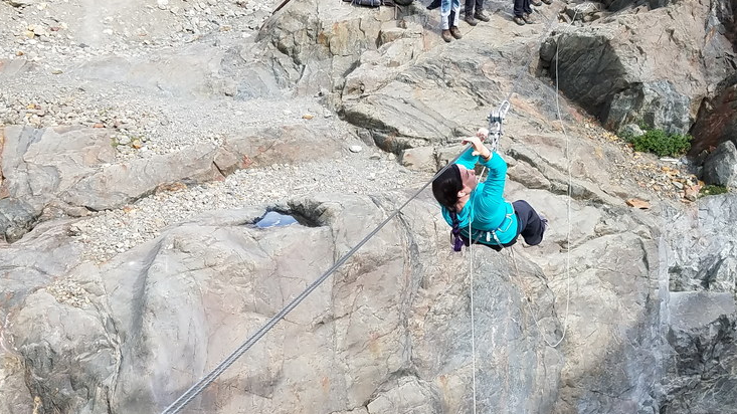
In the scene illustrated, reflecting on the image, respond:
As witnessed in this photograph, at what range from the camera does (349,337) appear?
8687 mm

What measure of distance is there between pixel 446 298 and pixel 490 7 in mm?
6165

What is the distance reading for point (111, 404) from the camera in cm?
781

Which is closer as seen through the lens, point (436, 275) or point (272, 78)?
point (436, 275)

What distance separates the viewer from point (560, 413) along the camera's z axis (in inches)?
369

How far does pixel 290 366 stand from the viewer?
27.5ft

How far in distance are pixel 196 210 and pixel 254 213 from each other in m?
0.68

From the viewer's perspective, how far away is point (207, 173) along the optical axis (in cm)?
1024

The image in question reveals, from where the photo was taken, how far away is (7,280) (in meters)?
8.56

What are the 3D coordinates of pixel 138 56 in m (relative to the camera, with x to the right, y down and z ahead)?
(-3.29, -2.17, 12.74)

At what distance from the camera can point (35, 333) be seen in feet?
26.4

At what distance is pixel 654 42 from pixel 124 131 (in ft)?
22.8

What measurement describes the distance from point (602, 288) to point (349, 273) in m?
3.06

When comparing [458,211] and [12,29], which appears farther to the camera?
[12,29]

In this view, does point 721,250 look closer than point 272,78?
Yes

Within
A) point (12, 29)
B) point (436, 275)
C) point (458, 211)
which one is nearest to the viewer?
point (458, 211)

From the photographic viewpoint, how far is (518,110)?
11.2 m

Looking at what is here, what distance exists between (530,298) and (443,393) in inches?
56.5

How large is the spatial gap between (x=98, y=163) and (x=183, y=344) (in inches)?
123

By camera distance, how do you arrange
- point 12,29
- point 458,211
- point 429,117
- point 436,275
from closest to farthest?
point 458,211 → point 436,275 → point 429,117 → point 12,29

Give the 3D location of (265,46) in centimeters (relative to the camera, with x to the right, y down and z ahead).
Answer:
(-145, -231, 1252)

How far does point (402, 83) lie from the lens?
37.9 ft

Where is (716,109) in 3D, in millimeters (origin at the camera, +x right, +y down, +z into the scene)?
(4637, -1309, 11017)
